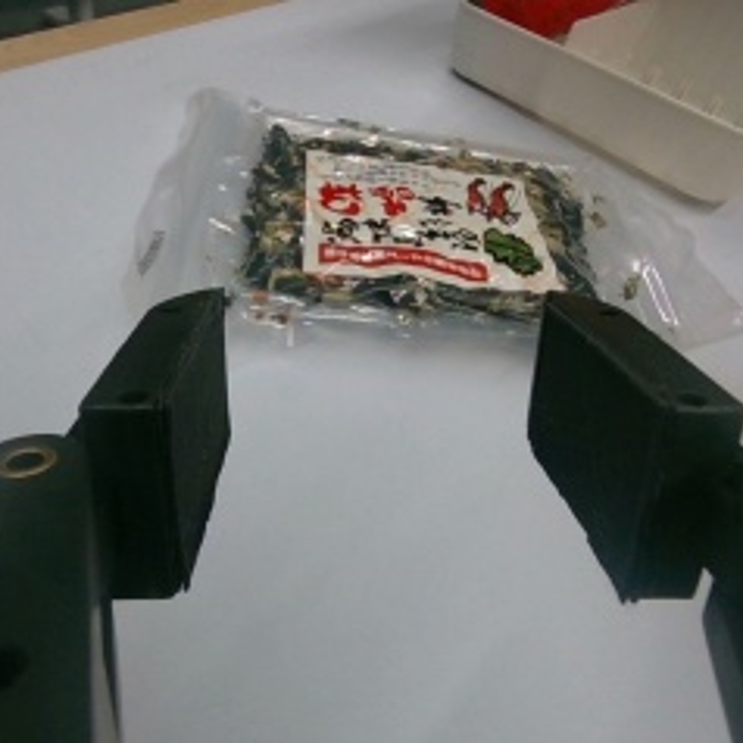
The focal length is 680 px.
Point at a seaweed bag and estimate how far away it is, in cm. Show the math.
Pixel: (351, 223)
Opposite edges: (150, 193), (741, 312)
Span in pixels = sqrt((741 - 150)^2 + (312 - 193)^2) = 603 px
Actual span ≈ 30.5 cm
Depth = focal length * actual span / span in pixels = 680 * 30.5 / 603 = 34.4 cm
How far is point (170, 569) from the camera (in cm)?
8.3
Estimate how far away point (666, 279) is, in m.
0.330
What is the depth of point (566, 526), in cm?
24.6
